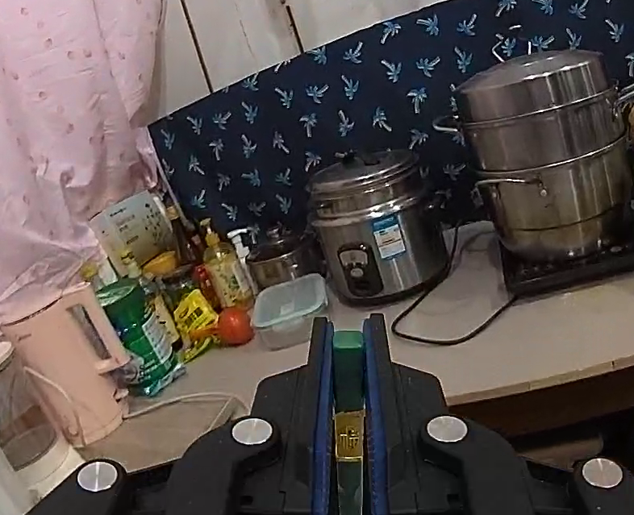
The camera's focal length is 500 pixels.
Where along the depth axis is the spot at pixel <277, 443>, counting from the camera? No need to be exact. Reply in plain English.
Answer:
Its depth is about 8 cm.
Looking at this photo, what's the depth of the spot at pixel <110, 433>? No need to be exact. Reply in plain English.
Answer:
The spot at pixel <110, 433> sits about 76 cm away.
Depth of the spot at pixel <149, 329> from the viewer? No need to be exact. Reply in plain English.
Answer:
Looks like 91 cm.
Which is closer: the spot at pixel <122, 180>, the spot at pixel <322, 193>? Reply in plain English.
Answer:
The spot at pixel <322, 193> is nearer the lens.
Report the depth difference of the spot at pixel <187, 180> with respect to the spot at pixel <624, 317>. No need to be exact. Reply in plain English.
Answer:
71 cm farther.
